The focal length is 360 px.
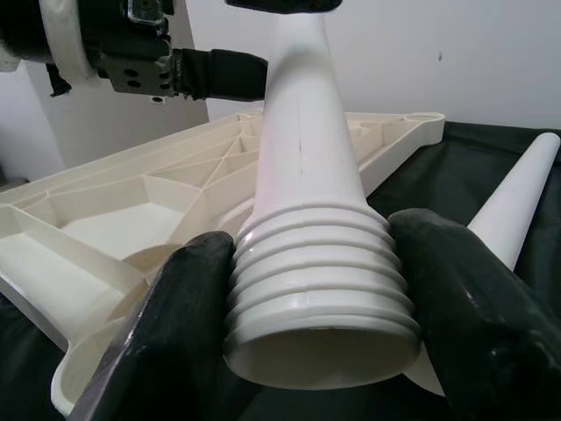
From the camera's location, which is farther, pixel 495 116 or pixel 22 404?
pixel 495 116

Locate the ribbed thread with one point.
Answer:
(321,295)

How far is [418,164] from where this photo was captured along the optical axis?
46.3cm

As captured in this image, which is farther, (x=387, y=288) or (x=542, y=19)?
(x=542, y=19)

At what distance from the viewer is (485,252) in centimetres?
6.5

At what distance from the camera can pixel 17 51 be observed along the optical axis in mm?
146

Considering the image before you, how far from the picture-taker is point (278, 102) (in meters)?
0.14

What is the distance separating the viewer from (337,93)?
0.15 m

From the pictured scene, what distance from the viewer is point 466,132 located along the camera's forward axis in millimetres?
523

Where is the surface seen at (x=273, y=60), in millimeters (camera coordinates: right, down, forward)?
(-4, -72, 174)

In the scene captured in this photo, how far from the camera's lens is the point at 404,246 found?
3.02 inches

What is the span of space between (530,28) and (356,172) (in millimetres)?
491

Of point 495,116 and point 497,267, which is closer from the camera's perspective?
point 497,267

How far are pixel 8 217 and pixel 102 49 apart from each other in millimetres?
305

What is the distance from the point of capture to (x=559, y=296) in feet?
0.73

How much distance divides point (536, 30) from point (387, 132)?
21.3 centimetres

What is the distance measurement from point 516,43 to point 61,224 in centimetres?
58.8

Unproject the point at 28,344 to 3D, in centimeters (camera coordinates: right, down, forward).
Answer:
(-16.0, 8.7, 22.2)
